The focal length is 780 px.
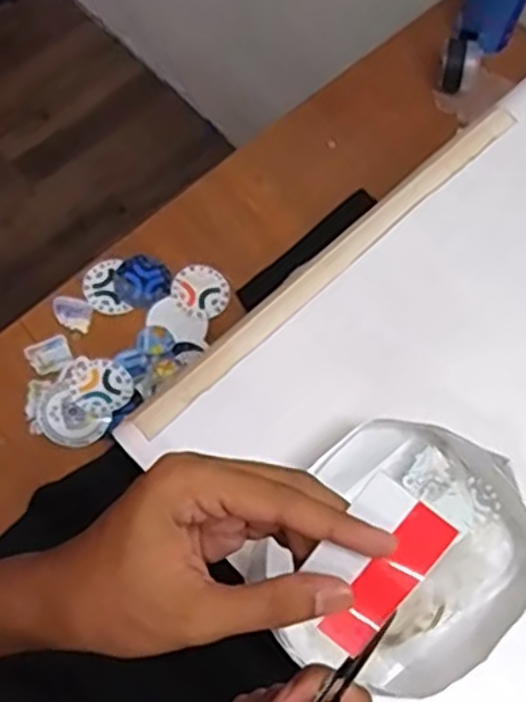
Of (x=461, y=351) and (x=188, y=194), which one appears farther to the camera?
(x=188, y=194)

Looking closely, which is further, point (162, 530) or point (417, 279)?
point (417, 279)

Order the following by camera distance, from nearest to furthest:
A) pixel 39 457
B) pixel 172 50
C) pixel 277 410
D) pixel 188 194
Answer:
1. pixel 277 410
2. pixel 39 457
3. pixel 188 194
4. pixel 172 50

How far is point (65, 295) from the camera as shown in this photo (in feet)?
2.599

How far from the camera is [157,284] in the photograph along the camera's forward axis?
807 mm

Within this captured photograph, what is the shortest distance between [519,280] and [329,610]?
1.332 ft

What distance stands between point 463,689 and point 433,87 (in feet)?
2.160

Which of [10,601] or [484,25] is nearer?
[10,601]

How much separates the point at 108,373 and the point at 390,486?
49.1 centimetres

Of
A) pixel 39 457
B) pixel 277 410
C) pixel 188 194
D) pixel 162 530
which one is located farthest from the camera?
pixel 188 194

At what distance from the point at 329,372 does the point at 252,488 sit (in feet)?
1.008

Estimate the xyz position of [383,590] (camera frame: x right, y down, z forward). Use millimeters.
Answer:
(50, 99, 313)

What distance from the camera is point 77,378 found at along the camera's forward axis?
0.759 meters

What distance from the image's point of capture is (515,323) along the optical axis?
628mm

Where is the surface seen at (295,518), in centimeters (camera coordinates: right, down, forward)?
(1.3, 6.7, 30.5)

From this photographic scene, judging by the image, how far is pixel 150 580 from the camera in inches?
12.00

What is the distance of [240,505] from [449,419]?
0.326m

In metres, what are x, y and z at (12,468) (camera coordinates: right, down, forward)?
(-0.234, 0.110, 0.724)

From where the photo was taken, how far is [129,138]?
1.848 metres

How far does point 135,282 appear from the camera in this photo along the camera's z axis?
809 mm

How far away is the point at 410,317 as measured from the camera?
627mm

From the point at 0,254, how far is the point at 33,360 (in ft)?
3.596

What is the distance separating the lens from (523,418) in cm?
59.7
